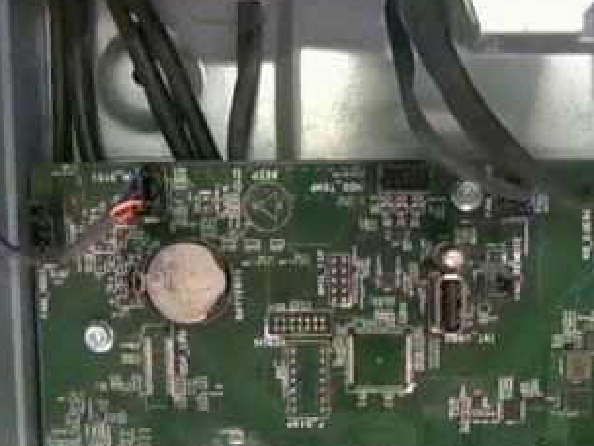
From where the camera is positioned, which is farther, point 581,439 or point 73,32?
point 73,32

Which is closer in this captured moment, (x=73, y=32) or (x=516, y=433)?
(x=516, y=433)

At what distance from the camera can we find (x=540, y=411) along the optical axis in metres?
0.193

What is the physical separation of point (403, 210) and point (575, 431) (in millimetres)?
73

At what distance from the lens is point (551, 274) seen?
19.5 cm

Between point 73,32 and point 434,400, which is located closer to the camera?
point 434,400

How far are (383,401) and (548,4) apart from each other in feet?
0.369

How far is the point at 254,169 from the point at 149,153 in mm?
35

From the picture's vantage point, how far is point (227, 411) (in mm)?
198

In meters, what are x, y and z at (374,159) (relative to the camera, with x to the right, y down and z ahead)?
(0.020, -0.016, 0.198)

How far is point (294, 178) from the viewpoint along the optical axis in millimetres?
199

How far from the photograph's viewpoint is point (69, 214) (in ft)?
0.664

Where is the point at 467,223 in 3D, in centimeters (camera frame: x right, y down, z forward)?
(4.3, 0.0, 19.6)

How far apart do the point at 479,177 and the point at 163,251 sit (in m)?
0.080

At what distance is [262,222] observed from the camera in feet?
0.654

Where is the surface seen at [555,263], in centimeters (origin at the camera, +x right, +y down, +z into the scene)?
(6.6, 1.0, 19.5)

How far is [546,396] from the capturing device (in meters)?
0.193

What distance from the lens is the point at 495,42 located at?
0.121m

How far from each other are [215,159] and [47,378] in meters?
0.072

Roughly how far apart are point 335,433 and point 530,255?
6.8 centimetres

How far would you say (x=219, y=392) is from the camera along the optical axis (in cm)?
19.8
